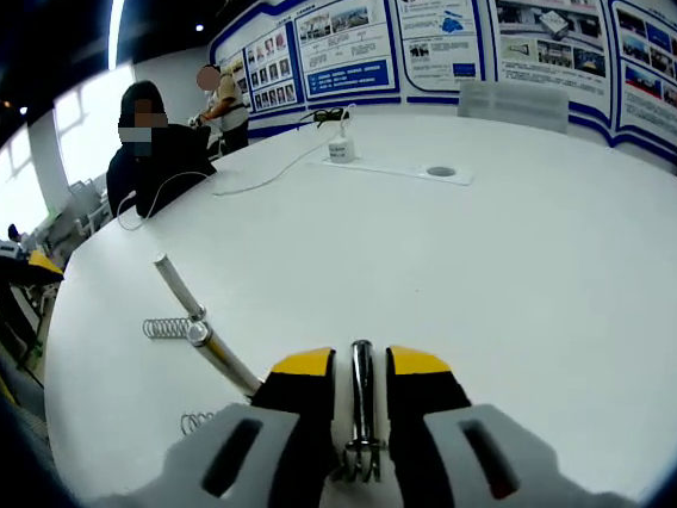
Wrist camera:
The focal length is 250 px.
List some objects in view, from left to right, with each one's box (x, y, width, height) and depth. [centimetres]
1. metal spring: [142, 317, 49, 22], 14.3 cm
2. silver metal tube: [154, 254, 52, 67], 15.1 cm
3. silver metal tube: [186, 321, 76, 76], 7.7 cm
4. blue white wall poster: [217, 51, 34, 58], 293.7 cm
5. blue white wall poster: [244, 25, 55, 87], 256.0 cm
6. white power adapter: [328, 104, 27, 59], 39.1 cm
7. silver metal tube: [352, 340, 22, 104], 10.2 cm
8. gray chair: [458, 80, 111, 54], 62.1 cm

